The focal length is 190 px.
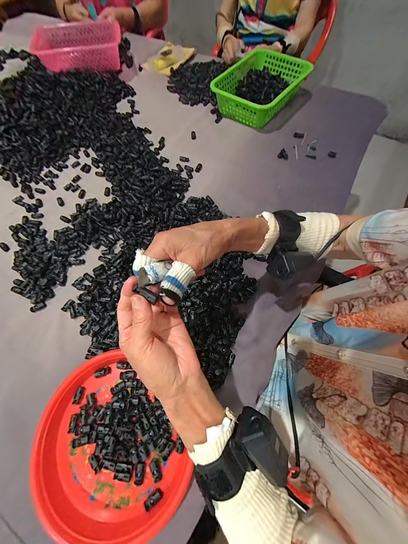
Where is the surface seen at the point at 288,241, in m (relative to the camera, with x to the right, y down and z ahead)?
(0.115, -0.042, 0.262)

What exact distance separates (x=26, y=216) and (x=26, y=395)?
43.8 cm

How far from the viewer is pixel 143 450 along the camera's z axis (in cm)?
31.2

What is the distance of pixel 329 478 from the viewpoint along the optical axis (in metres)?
0.206

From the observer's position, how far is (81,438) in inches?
12.69

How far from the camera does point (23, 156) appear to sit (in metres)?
0.584

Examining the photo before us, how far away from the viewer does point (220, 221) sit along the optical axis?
8.94 inches

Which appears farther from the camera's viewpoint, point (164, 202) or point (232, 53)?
point (232, 53)

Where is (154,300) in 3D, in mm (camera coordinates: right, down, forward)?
(-50, 29, 190)

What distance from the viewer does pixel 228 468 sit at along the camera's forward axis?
185 millimetres

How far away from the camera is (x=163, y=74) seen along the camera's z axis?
29.11 inches

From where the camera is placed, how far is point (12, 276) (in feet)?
1.457

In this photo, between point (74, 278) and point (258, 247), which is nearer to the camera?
point (258, 247)

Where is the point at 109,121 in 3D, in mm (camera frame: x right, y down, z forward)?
(-315, -500, 632)

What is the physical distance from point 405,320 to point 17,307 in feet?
2.108

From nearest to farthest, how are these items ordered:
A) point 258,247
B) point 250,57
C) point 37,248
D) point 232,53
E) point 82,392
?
point 258,247
point 82,392
point 37,248
point 250,57
point 232,53

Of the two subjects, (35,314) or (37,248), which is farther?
(37,248)

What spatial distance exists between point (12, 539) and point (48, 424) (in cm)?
15.2

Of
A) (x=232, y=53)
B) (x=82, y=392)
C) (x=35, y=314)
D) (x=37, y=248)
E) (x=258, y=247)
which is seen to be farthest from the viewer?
(x=232, y=53)

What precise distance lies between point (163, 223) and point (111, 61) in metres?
0.740

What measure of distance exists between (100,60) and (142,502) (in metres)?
1.219

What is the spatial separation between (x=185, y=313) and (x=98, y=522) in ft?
1.078

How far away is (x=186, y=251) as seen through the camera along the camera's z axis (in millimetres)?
199
